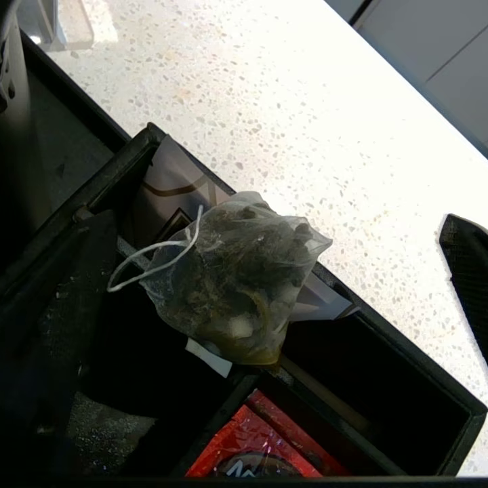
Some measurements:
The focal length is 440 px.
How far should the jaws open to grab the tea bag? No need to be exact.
about 40 mm
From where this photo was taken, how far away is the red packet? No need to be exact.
about 173 mm
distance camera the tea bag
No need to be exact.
about 126 mm
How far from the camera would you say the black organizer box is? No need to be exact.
about 166 mm
